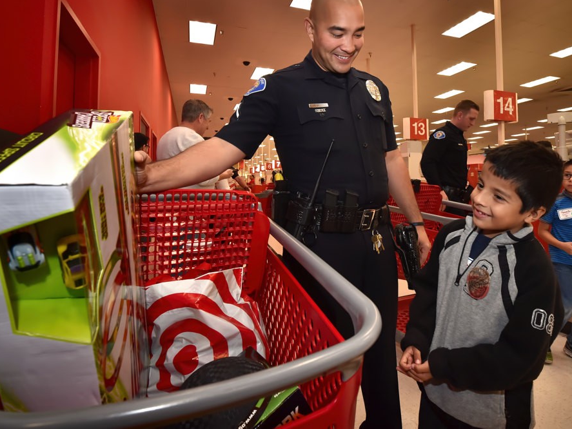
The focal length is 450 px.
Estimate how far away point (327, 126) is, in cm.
150.9
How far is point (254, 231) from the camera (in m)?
1.323
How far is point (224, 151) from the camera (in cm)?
137.8
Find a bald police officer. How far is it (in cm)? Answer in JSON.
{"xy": [350, 168], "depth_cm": 150.1}
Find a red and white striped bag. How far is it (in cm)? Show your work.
Pixel: (198, 324)
Edges: (149, 366), (242, 293)
Size in pixels = sqrt((242 - 149)**2 + (366 - 293)**2) = 118 px
True size ~ 28.2 cm
Depth = focal length * true size / size in pixels = 450 * 28.2 / 118 = 107.5 cm
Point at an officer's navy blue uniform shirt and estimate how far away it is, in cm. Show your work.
Pixel: (315, 126)
Edges: (244, 98), (396, 148)
Size in pixels = sqrt((396 - 244)**2 + (148 - 98)**2) = 160 px
True size ~ 54.7 cm
Depth = focal length * true size / size in pixels = 450 * 54.7 / 160 = 153.8 cm
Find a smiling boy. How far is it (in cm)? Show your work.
Pixel: (487, 299)
Edges: (457, 426), (524, 140)
Size in pixels = sqrt((524 - 457)**2 + (426 - 140)**2) = 294 px
True size ~ 78.5 cm
Depth = focal length * true size / size in pixels = 450 * 78.5 / 294 = 120.2 cm
